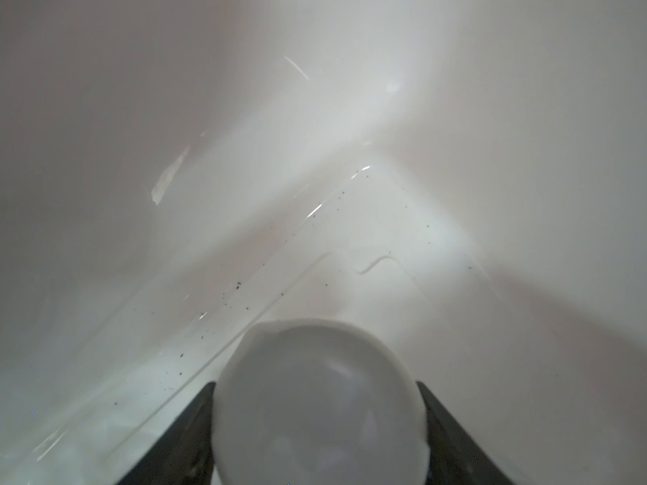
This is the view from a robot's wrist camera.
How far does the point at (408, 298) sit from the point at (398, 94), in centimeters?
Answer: My estimate is 9.9cm.
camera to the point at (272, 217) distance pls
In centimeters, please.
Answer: Estimated at 14.6cm.
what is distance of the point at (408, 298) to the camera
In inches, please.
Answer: Around 5.6in.
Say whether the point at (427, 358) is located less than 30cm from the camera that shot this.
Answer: yes
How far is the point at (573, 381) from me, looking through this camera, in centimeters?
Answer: 13.8cm or so.
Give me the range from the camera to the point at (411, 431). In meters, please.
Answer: 0.076m, roughly.
